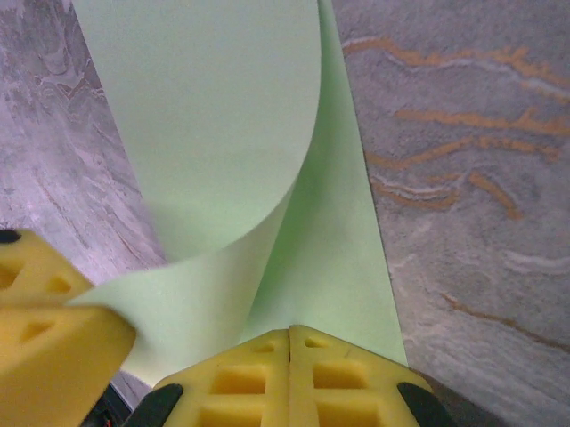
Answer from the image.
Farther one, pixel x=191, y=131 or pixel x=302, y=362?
pixel x=191, y=131
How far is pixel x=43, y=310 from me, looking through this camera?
7.5 cm
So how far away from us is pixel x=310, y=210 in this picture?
7.4 cm
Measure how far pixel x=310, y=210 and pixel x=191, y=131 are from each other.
4.6 cm
